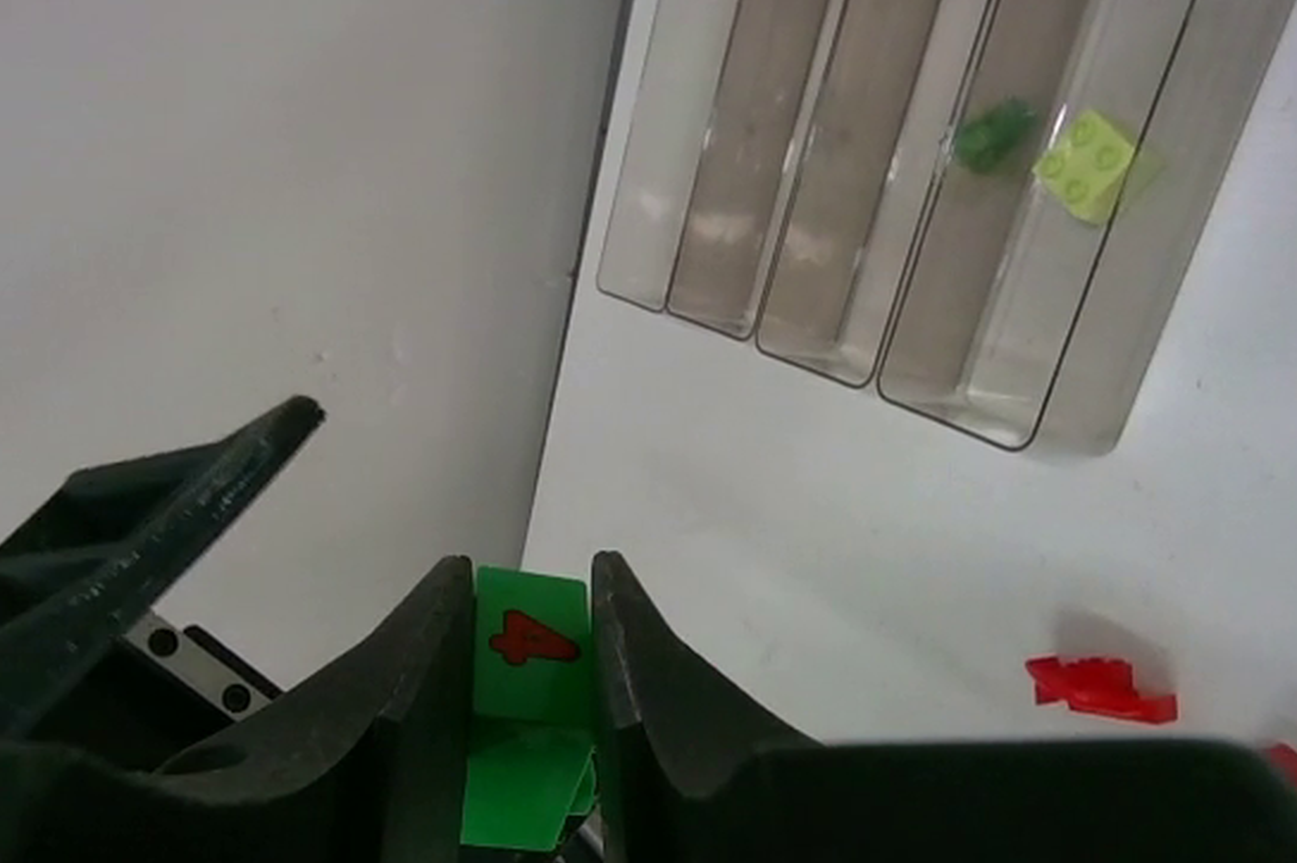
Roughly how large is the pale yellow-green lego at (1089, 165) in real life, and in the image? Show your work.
Real size ≈ 3.4 cm
Edge pixels: (1059, 135), (1118, 194)
Size in the image = sqrt((1118 - 1059)^2 + (194 - 135)^2) = 83 px
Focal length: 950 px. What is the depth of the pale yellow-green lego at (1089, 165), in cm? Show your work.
Distance = focal length * real size / size in the image = 950 * 3.4 / 83 = 38.9 cm
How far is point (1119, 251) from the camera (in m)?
0.376
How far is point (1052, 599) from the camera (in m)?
0.394
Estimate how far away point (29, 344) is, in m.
0.619
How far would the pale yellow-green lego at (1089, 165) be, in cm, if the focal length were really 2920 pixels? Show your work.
Distance = focal length * real size / size in the image = 2920 * 3.4 / 83 = 119.6 cm
